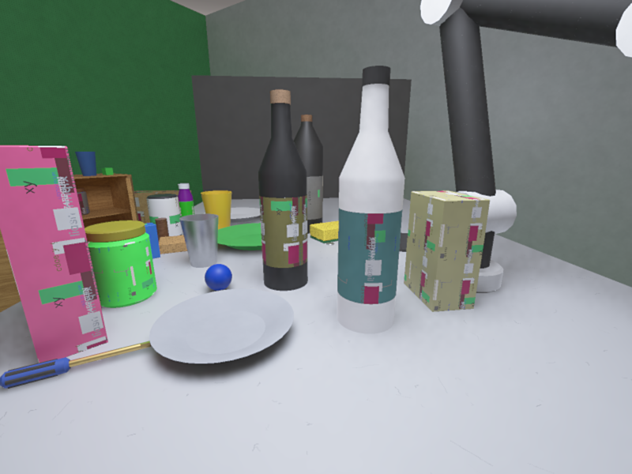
Say the depth of the box seen at <49, 250>.
A. 30 cm
B. 66 cm
C. 97 cm
D. 44 cm
=> A.
Say the depth of the cylinder seen at <162, 227>.
A. 72 cm
B. 131 cm
=> A.
Say the depth of the bottle seen at <186, 200>.
A. 91 cm
B. 32 cm
C. 54 cm
D. 19 cm
=> A.
Say the depth of the spot at <91, 267>.
A. 16 cm
B. 33 cm
=> B.
Say the depth of the cup seen at <201, 238>.
A. 28 cm
B. 57 cm
=> B.
